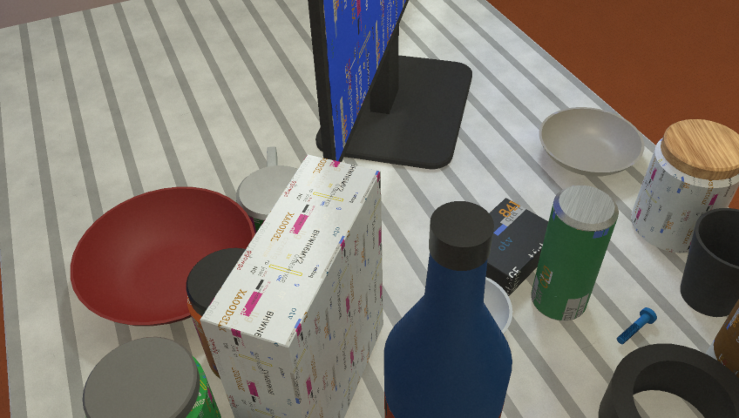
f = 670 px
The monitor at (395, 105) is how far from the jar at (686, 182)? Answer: 37.0 cm
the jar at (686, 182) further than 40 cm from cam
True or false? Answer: true
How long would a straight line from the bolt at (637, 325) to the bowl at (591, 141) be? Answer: 27.3 cm
